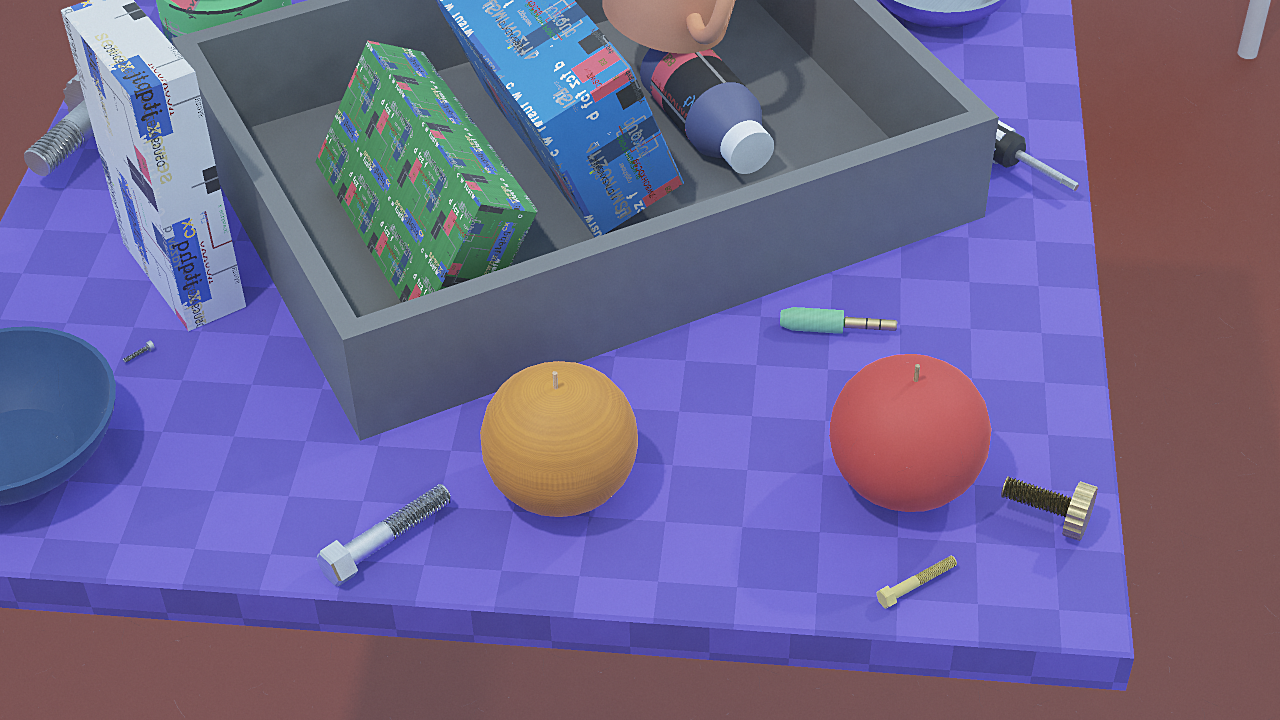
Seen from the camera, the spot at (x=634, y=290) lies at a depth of 42 in.
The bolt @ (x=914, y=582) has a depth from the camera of 38 in.
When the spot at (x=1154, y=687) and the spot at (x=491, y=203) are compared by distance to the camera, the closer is the spot at (x=491, y=203).
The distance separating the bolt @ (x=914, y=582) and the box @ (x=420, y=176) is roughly 14 in.
